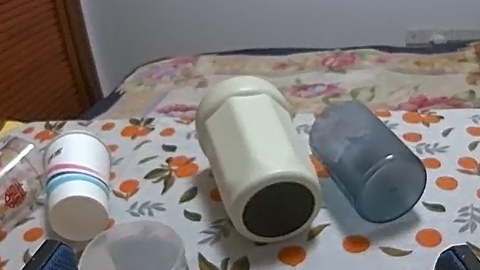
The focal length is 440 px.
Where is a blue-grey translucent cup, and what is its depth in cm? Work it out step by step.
Location: (363, 157)
Edge pixels: (339, 187), (395, 133)
Size in pixels = sqrt((395 - 339)**2 + (187 - 133)**2) = 78 px
Real size ~ 6.1 cm
Distance = focal length * real size / size in pixels = 440 * 6.1 / 78 = 34.4 cm
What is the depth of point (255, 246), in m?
0.324
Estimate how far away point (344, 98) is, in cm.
116.4
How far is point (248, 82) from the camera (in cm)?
38.6
